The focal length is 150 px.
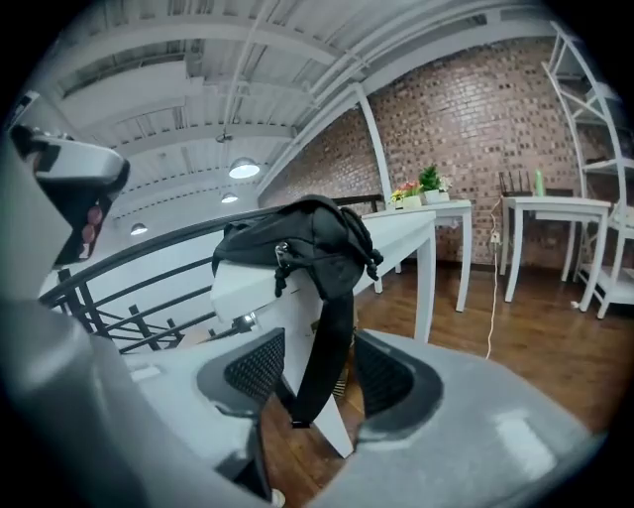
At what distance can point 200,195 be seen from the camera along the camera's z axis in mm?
4428

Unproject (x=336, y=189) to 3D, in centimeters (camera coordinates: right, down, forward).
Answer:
(30.9, -118.6, 251.8)

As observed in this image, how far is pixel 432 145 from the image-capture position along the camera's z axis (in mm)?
1175

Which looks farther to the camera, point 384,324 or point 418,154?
point 418,154

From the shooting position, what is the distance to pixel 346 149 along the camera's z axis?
2047mm

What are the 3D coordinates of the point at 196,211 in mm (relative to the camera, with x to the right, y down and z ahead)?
(-4427, -1599, 4438)

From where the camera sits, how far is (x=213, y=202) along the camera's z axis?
474.0 cm

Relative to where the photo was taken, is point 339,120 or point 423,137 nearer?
point 423,137

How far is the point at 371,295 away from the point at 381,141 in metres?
1.923

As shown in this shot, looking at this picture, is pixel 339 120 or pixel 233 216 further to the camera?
pixel 339 120

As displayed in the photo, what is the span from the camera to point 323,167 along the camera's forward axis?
2559 millimetres

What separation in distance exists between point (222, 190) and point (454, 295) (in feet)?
22.142

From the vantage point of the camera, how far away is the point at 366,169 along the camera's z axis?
1.938 meters

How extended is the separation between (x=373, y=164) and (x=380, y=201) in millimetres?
537

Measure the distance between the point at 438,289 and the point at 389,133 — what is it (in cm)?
189.1

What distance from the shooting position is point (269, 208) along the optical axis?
1.067 m

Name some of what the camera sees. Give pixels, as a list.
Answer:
- bag (307, 239)
- black strap (324, 337)

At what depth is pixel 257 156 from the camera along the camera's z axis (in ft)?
11.801
